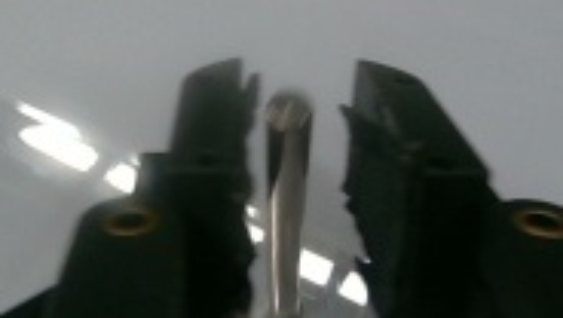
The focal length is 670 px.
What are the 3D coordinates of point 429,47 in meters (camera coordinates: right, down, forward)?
(0.040, -0.031, 0.184)

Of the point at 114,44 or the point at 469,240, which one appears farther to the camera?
the point at 114,44

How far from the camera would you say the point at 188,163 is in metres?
0.079

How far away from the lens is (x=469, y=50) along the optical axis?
18.3 centimetres

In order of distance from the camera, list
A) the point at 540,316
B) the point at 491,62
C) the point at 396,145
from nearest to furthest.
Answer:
the point at 540,316 → the point at 396,145 → the point at 491,62

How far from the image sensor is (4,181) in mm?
160

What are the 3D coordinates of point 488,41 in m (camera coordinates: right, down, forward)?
(0.056, -0.033, 0.185)

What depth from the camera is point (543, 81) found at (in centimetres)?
17.6

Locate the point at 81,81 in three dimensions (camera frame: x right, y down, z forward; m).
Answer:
(-0.055, -0.021, 0.178)

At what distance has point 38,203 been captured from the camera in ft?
0.514

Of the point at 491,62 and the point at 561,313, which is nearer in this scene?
the point at 561,313

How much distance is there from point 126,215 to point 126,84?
0.357 feet

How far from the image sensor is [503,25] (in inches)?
7.39

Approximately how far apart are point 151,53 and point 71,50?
0.92 inches

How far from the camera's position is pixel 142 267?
6.6cm

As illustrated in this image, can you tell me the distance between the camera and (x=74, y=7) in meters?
0.194

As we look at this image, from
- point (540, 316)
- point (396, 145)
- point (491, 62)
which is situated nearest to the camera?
point (540, 316)

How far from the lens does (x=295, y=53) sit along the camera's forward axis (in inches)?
7.19

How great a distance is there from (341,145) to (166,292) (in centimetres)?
10.7

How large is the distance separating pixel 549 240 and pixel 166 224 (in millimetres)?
40

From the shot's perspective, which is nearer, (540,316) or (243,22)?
(540,316)

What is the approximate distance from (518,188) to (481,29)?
0.169ft
